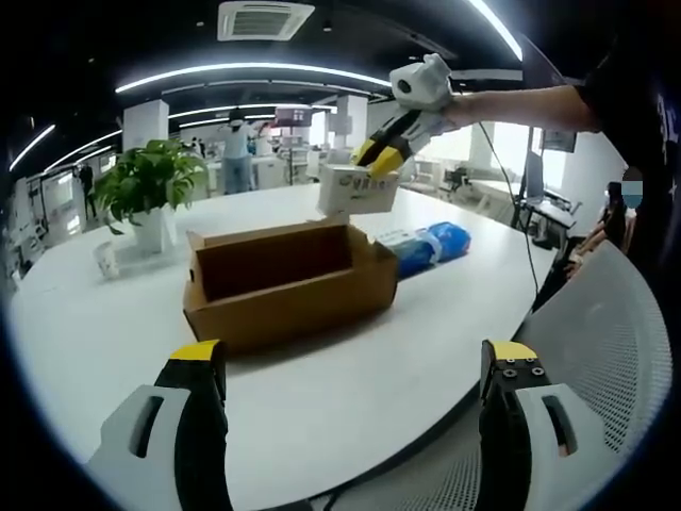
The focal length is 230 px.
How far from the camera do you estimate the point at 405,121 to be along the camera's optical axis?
0.29 metres

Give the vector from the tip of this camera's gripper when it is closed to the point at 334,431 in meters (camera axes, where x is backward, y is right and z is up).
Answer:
(-0.045, -0.013, -0.134)

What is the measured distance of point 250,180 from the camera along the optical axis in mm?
2789

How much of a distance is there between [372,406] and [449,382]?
0.10m

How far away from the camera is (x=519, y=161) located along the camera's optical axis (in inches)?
134.45

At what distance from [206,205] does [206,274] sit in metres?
0.70

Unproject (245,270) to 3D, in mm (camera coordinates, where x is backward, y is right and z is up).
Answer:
(-356, -180, -41)

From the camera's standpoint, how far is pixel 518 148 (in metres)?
3.36

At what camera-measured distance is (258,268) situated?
36.7 cm

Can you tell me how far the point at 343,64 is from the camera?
3.62 m

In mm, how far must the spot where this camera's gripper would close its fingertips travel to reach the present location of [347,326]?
198

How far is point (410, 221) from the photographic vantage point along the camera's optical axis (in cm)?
72.9

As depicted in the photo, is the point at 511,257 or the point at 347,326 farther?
the point at 511,257

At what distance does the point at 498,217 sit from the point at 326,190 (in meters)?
2.71

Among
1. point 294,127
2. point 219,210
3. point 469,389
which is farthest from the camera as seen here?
point 294,127

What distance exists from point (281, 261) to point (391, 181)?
229 mm

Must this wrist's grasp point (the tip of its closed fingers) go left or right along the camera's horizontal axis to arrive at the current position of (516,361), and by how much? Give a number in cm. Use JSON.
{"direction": "right", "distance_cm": 7.8}

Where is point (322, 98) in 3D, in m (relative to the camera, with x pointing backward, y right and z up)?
(-5.851, -0.852, 4.577)

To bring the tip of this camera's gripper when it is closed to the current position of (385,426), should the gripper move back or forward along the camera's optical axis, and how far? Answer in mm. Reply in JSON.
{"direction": "forward", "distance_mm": 51}

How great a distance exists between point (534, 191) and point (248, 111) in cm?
686.9

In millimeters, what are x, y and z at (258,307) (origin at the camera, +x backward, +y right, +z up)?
(-231, -103, -67)

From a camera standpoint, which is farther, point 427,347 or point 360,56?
point 360,56

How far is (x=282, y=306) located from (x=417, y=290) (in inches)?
9.93

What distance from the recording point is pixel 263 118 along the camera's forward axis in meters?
5.43

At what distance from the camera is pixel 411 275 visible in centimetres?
44.1

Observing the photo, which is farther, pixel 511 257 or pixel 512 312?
pixel 511 257

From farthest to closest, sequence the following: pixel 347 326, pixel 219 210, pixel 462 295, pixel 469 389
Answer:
pixel 219 210 → pixel 462 295 → pixel 347 326 → pixel 469 389
